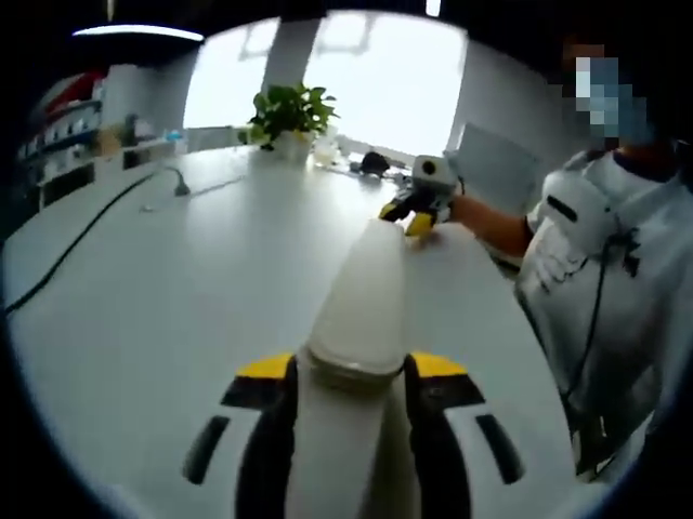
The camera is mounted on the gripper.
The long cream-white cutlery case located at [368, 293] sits 15.0 cm from the camera.
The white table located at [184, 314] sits 13.4 cm from the camera.
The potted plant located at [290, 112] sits 78.3 cm from the camera.
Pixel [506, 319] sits 21.1 cm from the camera.
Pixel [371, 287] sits 15.7 cm from the camera.
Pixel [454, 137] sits 194.6 cm from the camera.
